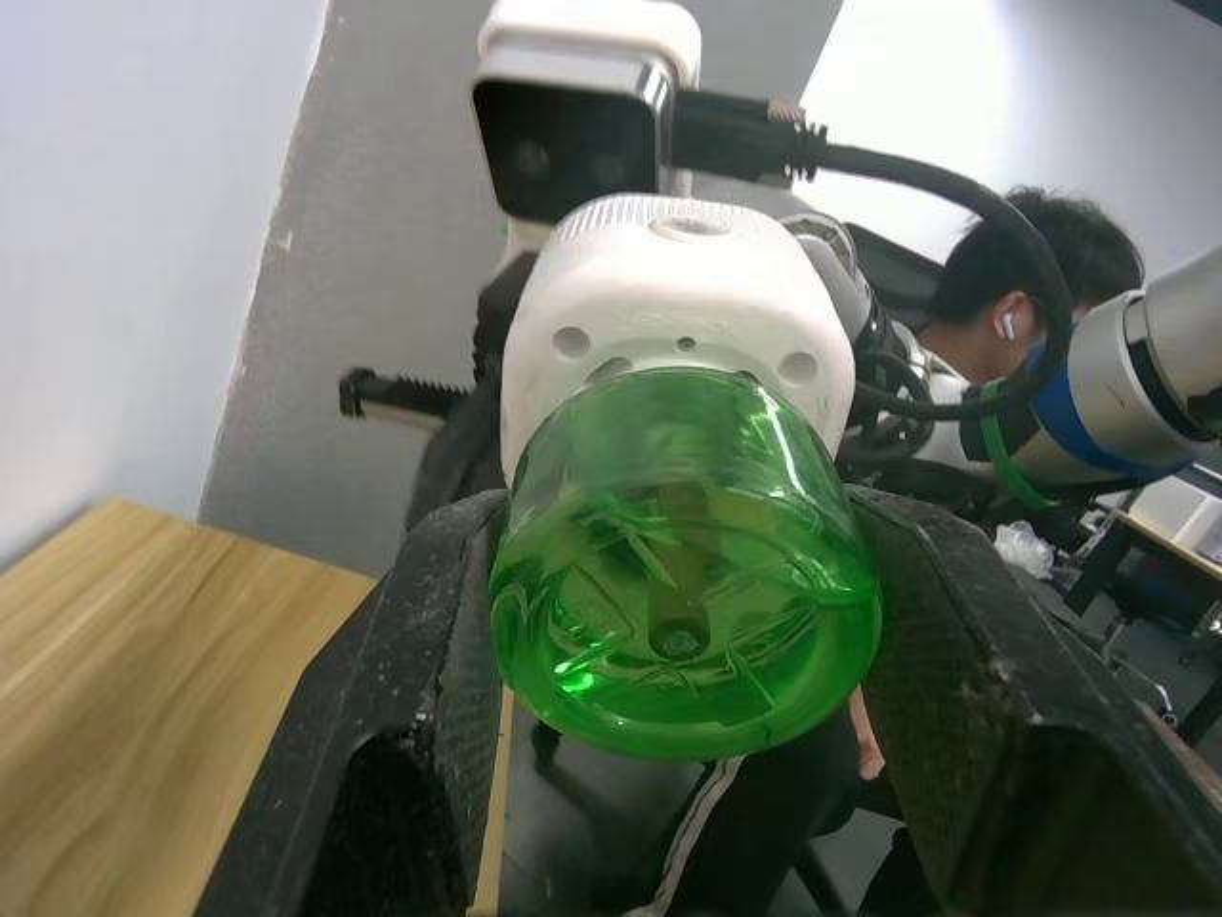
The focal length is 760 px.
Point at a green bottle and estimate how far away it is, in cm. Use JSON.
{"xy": [690, 610], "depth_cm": 8.3}
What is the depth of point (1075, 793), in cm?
5.8
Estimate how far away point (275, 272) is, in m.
0.652
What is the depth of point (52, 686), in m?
0.353
